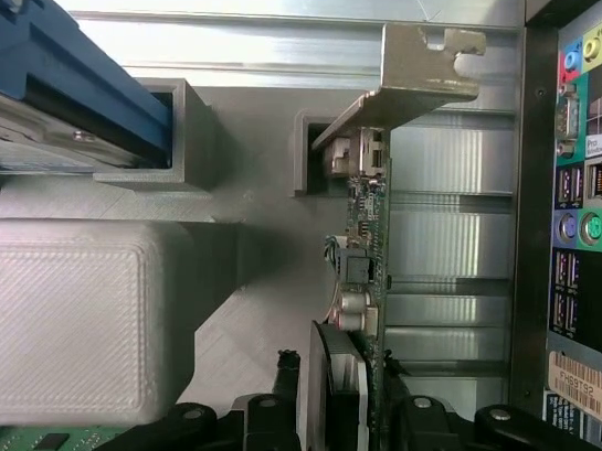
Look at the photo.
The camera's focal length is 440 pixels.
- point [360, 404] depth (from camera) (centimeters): 12.2
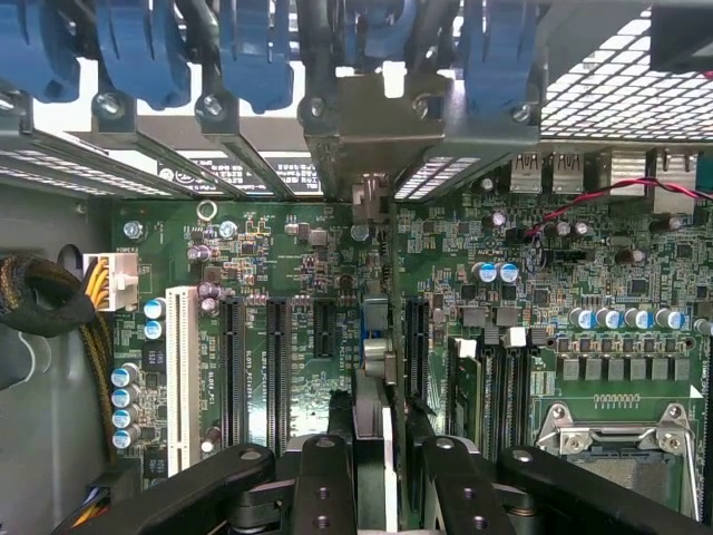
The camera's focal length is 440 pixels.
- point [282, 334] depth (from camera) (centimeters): 19.4
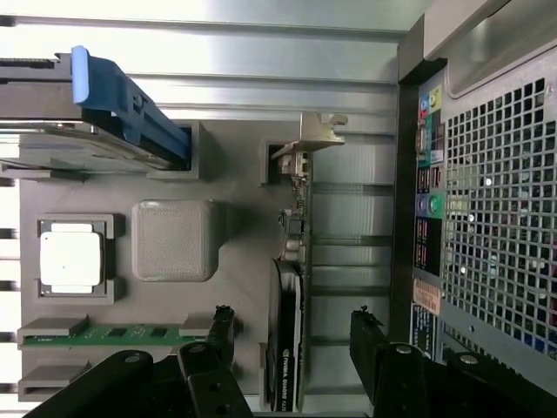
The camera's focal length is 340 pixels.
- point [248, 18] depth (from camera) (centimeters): 26.1
